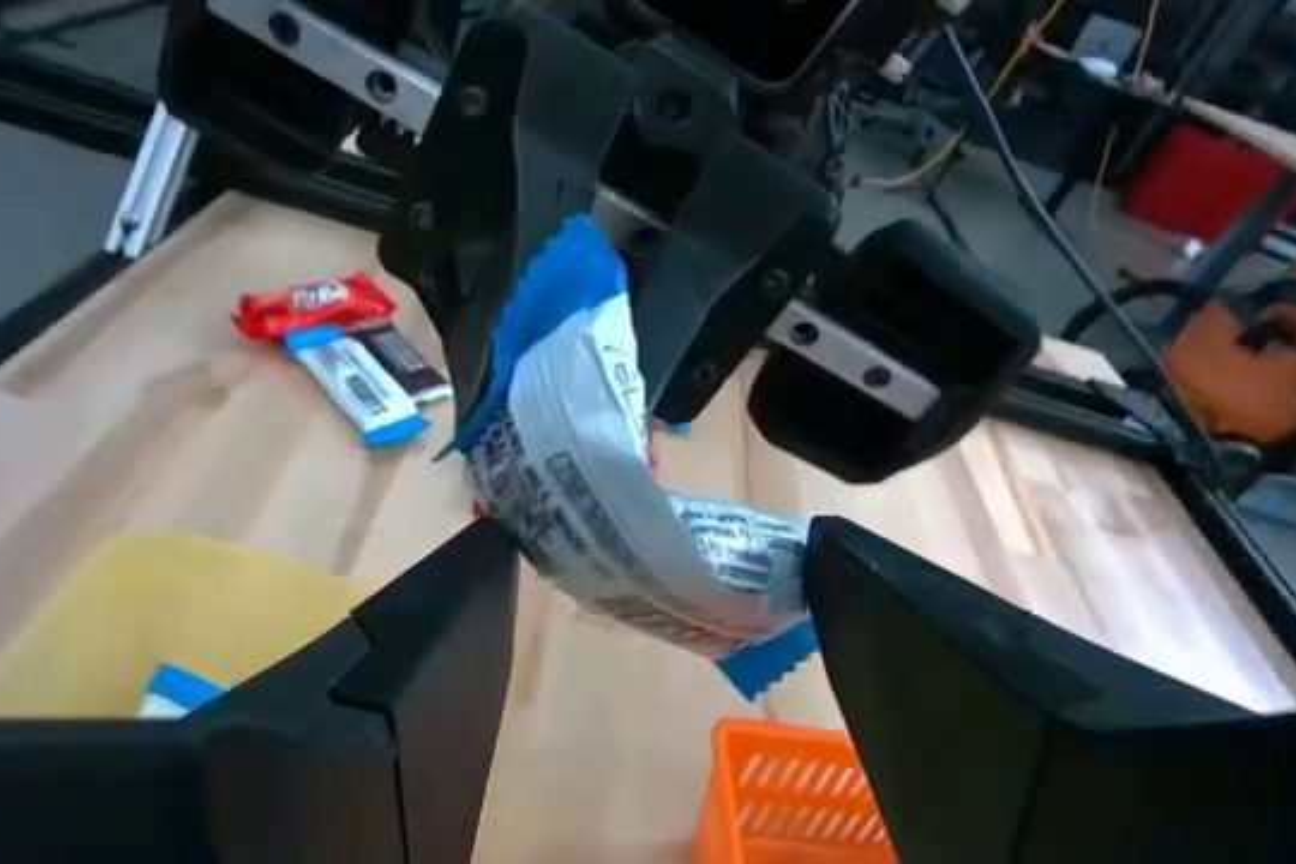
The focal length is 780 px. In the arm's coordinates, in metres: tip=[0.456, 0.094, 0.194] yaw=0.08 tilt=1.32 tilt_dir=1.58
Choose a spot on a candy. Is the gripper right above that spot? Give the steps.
Candy: at (603, 481)
Where the gripper would land: (686, 562)
Error right in the picture: about -0.017 m
Error up in the picture: about -0.008 m, after correcting for the viewing angle (in raw pixels, the point is above the landing spot)
Picture right, in the arm's axes = (cos(yaw), sin(yaw)) = (cos(0.08), sin(0.08)) = (0.997, 0.080)
Picture up, in the arm's axes = (-sin(yaw), cos(yaw)) = (-0.080, 0.997)
Move = error right * picture right + error up * picture up = -0.017 * (0.997, 0.080) + (-0.008) * (-0.080, 0.997) = (-0.016, -0.009) m
New position = tip + move = (0.456, 0.094) + (-0.016, -0.009) = (0.440, 0.085) m
Length of the move = sqrt((-0.016)^2 + (-0.009)^2) = 0.018 m
Lined up (within 0.02 m)? 0.018 < 0.02, so yes
